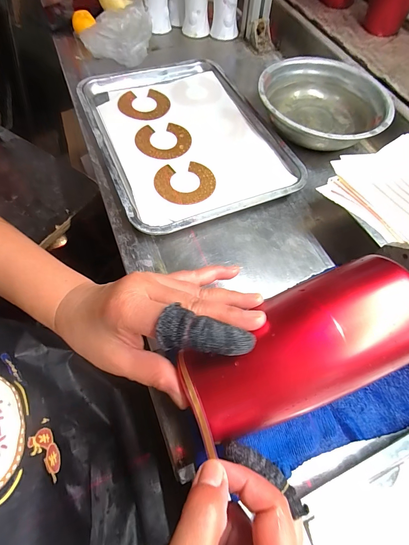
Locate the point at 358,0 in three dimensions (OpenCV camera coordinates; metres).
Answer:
(0.364, -0.643, 0.664)

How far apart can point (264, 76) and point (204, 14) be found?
0.273m

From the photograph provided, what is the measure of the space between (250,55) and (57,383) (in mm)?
685

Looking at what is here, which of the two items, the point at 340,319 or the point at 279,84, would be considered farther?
the point at 279,84

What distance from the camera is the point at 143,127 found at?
1.457ft

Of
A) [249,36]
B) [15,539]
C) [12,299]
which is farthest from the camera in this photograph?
[249,36]

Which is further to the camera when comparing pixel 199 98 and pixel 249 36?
pixel 249 36

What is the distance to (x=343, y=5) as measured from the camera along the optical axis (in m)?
0.655

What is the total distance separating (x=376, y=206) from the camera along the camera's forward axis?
0.327m

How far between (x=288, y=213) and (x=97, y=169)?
0.275m

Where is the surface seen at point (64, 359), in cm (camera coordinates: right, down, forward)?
(-14.4, 8.9, 28.9)

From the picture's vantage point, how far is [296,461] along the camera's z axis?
0.693 ft

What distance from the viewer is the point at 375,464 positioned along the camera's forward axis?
0.238m

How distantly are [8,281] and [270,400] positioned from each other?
0.742ft

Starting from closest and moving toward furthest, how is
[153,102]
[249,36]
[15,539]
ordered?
[15,539] < [153,102] < [249,36]

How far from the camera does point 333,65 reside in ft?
1.571

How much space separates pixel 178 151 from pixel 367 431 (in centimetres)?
41.7

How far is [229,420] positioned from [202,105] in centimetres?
48.0

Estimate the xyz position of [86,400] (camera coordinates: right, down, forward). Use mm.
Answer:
(-126, 138, 302)

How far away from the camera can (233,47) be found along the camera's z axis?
1.970 feet

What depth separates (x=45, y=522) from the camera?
175mm

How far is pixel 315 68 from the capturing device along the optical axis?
480mm

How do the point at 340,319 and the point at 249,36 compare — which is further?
the point at 249,36
